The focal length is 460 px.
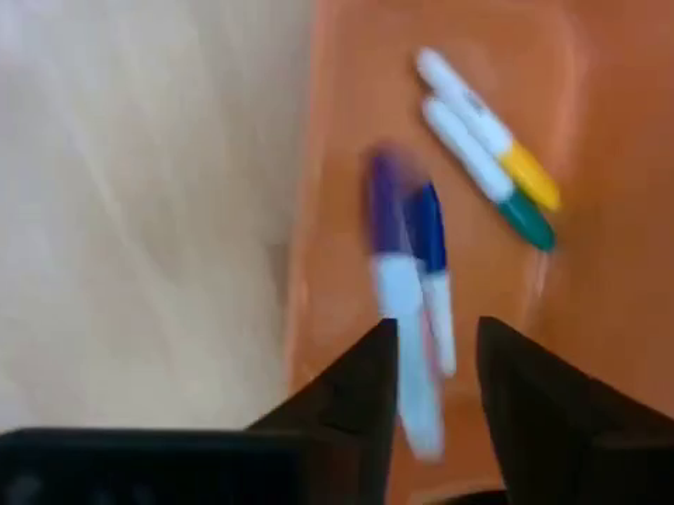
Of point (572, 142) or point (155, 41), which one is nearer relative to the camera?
point (155, 41)

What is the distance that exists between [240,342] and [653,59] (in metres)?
0.191

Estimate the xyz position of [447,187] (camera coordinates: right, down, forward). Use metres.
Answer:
(0.045, -0.027, 0.182)

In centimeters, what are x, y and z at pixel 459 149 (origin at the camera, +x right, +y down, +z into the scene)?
(4.8, -4.0, 17.4)

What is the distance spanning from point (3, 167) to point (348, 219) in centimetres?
11.2

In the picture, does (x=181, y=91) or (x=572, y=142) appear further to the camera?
(x=572, y=142)

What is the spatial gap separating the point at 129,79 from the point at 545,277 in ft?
0.594

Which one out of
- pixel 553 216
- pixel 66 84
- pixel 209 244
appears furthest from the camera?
pixel 553 216

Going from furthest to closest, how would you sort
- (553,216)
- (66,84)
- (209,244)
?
1. (553,216)
2. (209,244)
3. (66,84)

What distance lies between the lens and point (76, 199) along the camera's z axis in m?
0.157

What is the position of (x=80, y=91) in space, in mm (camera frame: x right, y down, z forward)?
(-79, -50, 150)

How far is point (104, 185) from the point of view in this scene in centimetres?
15.8

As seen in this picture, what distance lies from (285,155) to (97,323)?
90mm

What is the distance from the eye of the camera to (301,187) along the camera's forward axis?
0.572 feet

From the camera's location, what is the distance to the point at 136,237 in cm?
16.5

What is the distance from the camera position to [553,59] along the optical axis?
181mm

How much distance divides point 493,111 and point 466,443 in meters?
0.137

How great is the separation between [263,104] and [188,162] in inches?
1.29

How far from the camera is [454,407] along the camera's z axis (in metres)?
0.198

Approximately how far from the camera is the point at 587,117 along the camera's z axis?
18.3cm

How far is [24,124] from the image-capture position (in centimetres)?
14.8

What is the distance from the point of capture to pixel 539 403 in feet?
0.204

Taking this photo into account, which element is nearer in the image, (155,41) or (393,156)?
(155,41)
